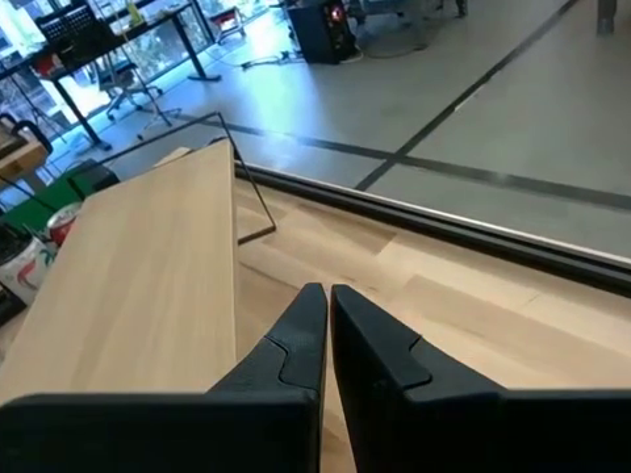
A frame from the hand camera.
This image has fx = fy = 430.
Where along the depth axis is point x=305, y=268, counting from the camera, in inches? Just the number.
18.8
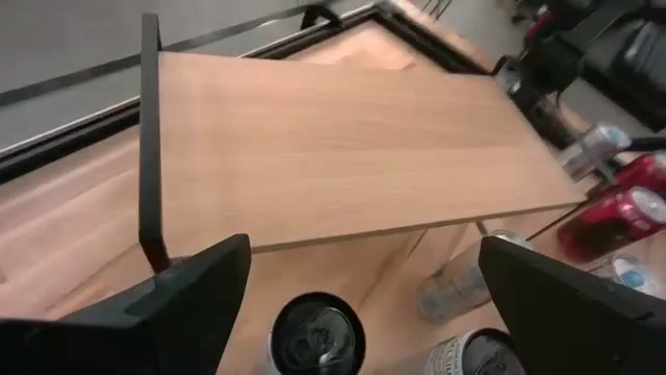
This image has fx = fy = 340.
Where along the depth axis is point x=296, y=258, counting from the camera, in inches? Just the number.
14.8
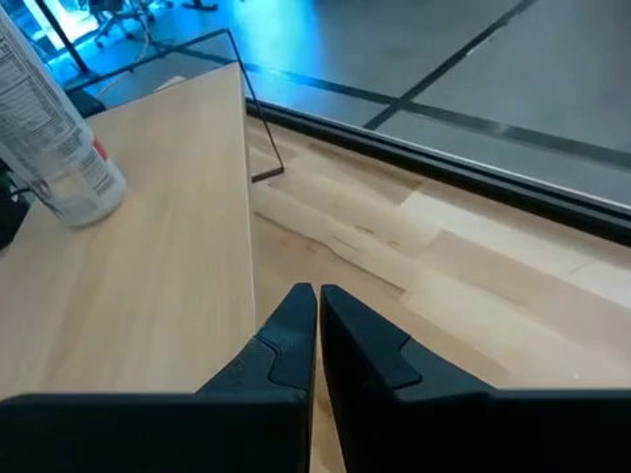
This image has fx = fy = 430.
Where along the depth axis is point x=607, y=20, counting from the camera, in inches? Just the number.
79.7
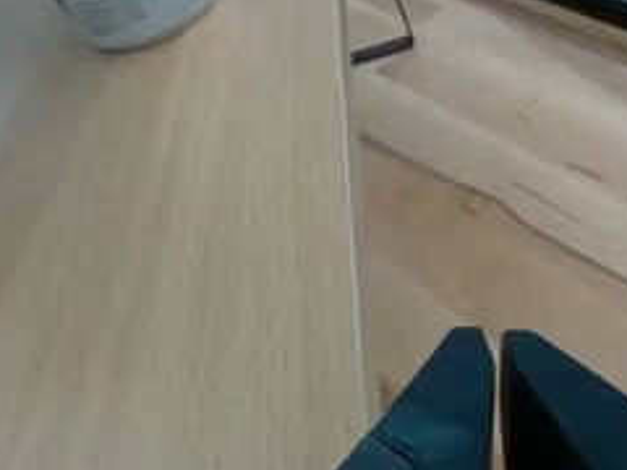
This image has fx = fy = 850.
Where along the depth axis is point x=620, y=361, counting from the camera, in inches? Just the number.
12.1
